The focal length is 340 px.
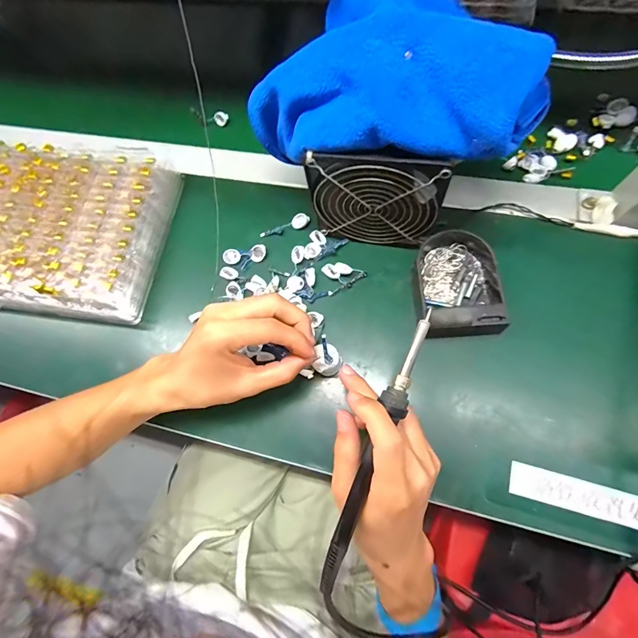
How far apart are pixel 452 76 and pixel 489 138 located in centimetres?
4.7

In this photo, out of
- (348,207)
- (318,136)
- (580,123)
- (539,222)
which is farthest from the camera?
(580,123)

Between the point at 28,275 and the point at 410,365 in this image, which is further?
the point at 28,275

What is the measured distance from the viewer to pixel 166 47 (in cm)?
59.7

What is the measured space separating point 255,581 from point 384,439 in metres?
0.321

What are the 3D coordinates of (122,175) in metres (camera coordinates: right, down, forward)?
(-0.226, -0.164, 0.394)

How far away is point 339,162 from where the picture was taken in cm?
27.7

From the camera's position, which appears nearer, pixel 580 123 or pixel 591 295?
pixel 591 295

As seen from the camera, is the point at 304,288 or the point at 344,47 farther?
the point at 304,288

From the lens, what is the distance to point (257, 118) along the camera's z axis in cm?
30.1

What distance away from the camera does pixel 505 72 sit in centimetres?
21.4

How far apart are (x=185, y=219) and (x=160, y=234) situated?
3.9cm

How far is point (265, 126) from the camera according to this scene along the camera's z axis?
1.008 feet

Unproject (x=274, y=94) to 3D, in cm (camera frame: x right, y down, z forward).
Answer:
(-3.6, -18.3, 28.0)

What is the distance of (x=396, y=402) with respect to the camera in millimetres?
239

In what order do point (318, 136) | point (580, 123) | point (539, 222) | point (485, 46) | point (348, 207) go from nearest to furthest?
point (485, 46) < point (318, 136) < point (348, 207) < point (539, 222) < point (580, 123)

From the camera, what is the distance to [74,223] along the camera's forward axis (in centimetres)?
38.3

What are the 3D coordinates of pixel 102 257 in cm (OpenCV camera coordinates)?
(-23.0, -6.5, 36.3)

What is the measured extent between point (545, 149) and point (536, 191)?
0.219ft

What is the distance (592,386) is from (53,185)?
2.023 feet

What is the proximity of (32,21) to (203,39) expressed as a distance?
1.720 feet

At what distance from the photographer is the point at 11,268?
0.373m

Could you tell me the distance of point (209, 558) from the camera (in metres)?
0.427
